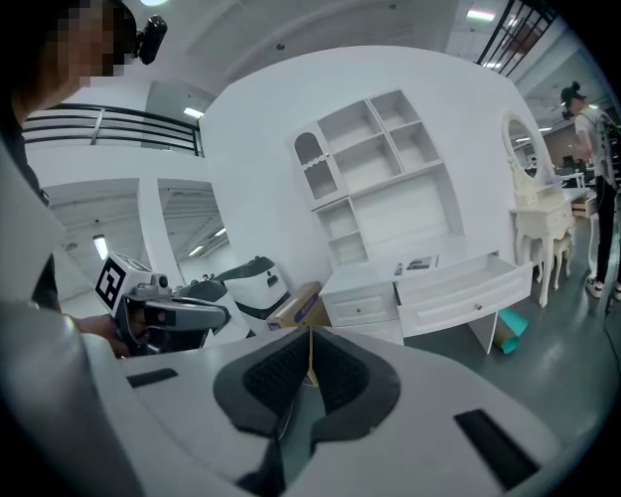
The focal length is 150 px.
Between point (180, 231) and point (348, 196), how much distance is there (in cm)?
438.6

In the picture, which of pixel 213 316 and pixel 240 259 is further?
pixel 240 259

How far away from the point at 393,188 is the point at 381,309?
0.935m

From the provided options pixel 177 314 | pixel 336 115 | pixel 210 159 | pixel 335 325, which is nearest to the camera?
pixel 177 314

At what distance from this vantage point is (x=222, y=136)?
1.638 m

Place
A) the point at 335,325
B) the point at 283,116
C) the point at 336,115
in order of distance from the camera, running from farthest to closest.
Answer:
the point at 283,116, the point at 336,115, the point at 335,325

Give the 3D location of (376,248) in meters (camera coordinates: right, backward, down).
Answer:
(0.563, -1.231, 0.003)

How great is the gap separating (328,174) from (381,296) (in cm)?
86.6

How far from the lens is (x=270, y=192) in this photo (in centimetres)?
150.8

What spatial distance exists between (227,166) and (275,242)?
4.073 feet

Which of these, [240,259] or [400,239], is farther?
[240,259]

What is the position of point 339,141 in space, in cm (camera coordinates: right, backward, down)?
(25.2, -115.1, -93.8)

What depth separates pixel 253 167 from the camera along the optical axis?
5.023ft

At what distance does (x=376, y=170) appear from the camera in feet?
3.615

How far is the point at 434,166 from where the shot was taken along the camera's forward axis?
773mm

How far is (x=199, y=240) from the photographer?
14.527 feet

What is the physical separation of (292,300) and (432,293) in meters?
0.920

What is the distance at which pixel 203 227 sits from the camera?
3.860 meters

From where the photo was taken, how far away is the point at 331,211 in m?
1.313

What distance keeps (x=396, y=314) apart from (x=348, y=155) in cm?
114.8

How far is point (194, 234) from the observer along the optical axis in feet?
13.302

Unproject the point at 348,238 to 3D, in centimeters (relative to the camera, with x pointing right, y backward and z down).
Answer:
(33.3, -130.1, -9.2)

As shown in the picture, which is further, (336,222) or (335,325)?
(336,222)
